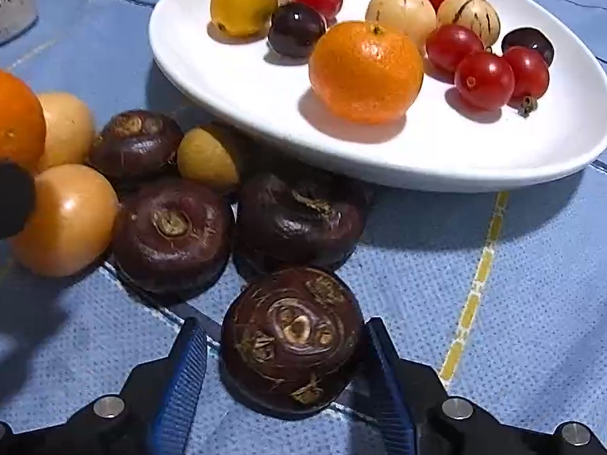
In normalised coordinates running from -1 at the left edge to +1 at the right edge, is the white plate at (438,150)'s horizontal coordinate negative or positive? -> positive
If only the right half of the picture were blacked out, would the white plate at (438,150) be mostly blacked out too? -> yes
